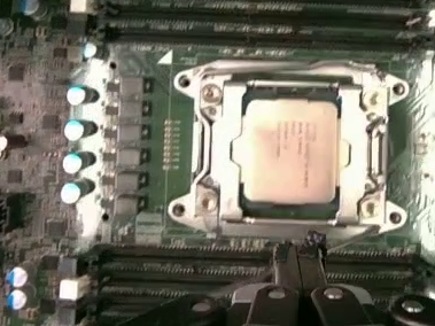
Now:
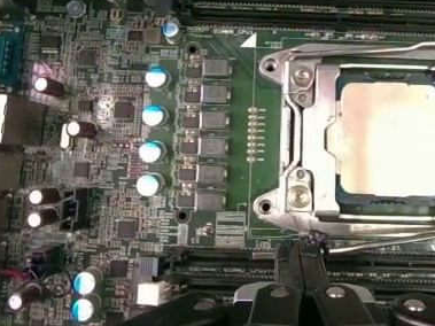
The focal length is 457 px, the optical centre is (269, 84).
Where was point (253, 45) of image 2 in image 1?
[169, 61]
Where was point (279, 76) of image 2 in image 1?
[192, 91]
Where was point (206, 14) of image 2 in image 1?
[124, 33]
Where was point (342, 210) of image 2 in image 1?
[245, 214]
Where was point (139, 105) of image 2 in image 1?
[65, 117]
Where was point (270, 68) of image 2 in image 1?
[184, 84]
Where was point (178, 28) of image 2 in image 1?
[97, 47]
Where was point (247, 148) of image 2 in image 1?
[163, 157]
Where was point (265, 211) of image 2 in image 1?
[179, 214]
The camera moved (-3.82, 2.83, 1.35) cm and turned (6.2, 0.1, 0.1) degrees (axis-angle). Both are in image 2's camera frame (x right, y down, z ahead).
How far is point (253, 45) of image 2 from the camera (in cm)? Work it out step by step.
Same point in image 1: (169, 61)
Lens distortion: small
Corrected for the turn = (169, 61) rotated by (-6.2, -0.1, -0.1) degrees = (168, 111)
Shift in x = 168 − 253 = -85 px
Pixels from centre = 168 − 269 = -101 px
Depth = (focal length × move right − pixels from centre × move ahead) / shift = (457 × (-3.82) − (-101) × 1.35) / (-85) = (-1745.74 − (-136.35)) / (-85) = -1609.39 / (-85) = 18.9 cm
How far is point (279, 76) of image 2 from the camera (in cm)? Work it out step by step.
Same point in image 1: (192, 91)
Lens distortion: small
Corrected for the turn = (192, 91) rotated by (-6.2, -0.1, -0.1) degrees = (191, 141)
Shift in x = 191 − 279 = -88 px
Pixels from centre = 191 − 269 = -78 px
Depth = (focal length × move right − pixels from centre × move ahead) / shift = (457 × (-3.82) − (-78) × 1.35) / (-88) = (-1745.74 − (-105.3)) / (-88) = -1640.44 / (-88) = 18.6 cm
